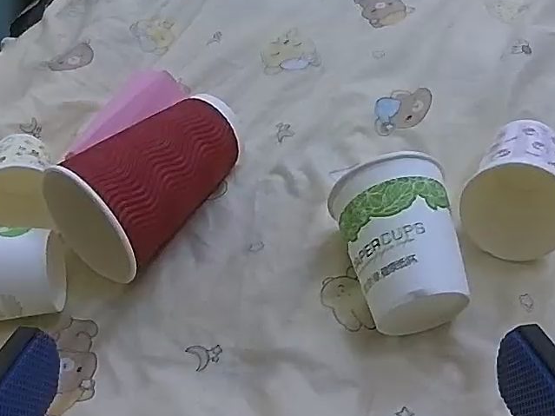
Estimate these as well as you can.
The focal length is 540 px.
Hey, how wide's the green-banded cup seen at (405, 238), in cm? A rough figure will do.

Somewhere near 6 centimeters.

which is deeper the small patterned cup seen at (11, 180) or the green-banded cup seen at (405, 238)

Farther: the small patterned cup

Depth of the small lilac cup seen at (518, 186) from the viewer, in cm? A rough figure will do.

It's roughly 28 centimeters from the lens.

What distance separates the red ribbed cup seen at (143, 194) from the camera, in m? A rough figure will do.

Depth: 0.31 meters.

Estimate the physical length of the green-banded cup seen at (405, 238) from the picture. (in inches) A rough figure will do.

It's about 4 inches long.

